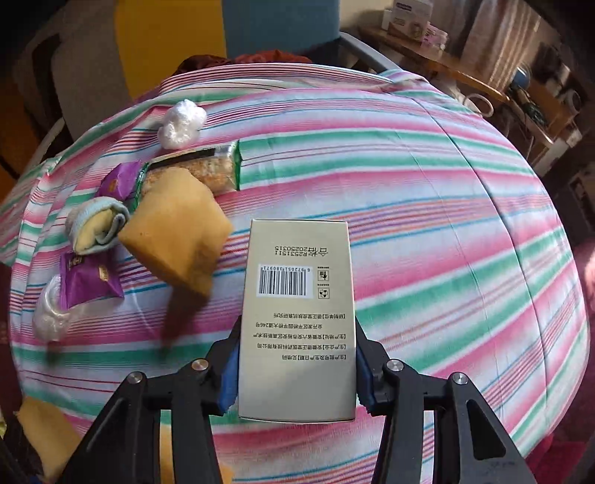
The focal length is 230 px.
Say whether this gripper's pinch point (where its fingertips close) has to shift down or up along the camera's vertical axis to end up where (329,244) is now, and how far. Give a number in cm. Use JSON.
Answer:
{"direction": "up", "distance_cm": 4.4}

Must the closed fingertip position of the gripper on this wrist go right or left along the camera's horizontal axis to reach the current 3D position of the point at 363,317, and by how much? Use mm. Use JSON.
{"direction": "right", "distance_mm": 44}

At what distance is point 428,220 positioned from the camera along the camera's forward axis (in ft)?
0.588

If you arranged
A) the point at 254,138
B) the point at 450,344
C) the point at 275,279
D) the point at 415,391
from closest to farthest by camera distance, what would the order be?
1. the point at 415,391
2. the point at 275,279
3. the point at 450,344
4. the point at 254,138

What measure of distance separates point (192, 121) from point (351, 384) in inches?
10.43

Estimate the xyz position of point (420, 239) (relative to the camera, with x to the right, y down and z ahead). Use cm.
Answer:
(10.4, -1.8, 17.2)

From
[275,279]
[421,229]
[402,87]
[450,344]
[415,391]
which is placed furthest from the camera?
[402,87]

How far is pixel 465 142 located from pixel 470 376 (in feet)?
1.026

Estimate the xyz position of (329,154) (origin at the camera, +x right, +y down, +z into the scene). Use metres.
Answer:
(0.032, -0.103, 0.203)

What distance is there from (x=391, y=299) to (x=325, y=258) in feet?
0.255

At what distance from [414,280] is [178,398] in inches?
6.51

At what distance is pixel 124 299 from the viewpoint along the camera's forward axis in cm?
14.4

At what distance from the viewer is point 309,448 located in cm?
11.0

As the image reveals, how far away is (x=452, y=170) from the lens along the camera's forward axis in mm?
209

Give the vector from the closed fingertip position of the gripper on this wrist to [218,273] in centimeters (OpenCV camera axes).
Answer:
(-5.7, -2.8, 2.8)

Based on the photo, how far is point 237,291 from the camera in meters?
0.153

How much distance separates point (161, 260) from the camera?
107 mm

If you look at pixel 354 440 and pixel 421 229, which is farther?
pixel 421 229

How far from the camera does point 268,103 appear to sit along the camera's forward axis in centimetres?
23.8

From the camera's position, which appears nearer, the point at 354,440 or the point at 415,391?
the point at 415,391

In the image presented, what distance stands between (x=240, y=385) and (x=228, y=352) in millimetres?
16

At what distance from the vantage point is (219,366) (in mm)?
77

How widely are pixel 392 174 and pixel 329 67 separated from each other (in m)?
0.256

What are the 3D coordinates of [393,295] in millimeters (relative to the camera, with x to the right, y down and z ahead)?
(70, 25, 153)

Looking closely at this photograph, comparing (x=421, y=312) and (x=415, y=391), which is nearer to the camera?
(x=415, y=391)

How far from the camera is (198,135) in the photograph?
21.2 cm

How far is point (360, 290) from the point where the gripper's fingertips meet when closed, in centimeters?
5.3
